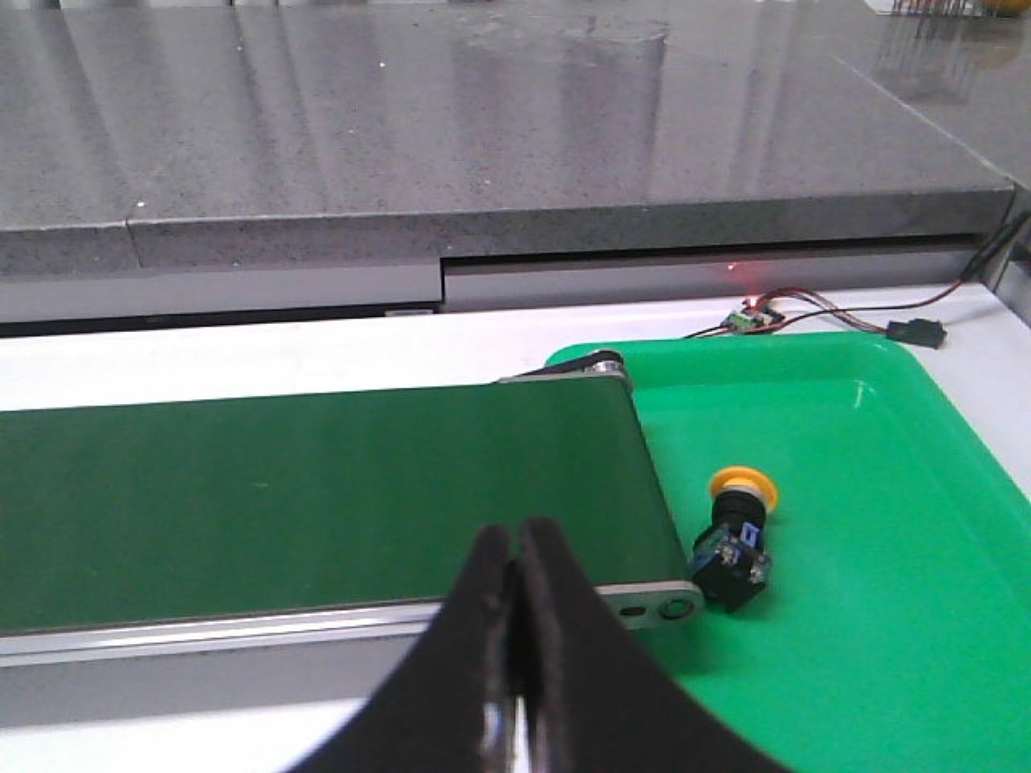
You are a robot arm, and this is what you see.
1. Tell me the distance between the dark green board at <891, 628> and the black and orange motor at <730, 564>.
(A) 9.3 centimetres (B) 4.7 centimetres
A
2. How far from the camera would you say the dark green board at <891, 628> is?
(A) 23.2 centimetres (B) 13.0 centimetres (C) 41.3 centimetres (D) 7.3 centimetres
C
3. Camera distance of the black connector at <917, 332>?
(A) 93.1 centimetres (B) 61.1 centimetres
B
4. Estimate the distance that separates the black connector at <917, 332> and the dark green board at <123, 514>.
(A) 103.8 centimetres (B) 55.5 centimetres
B
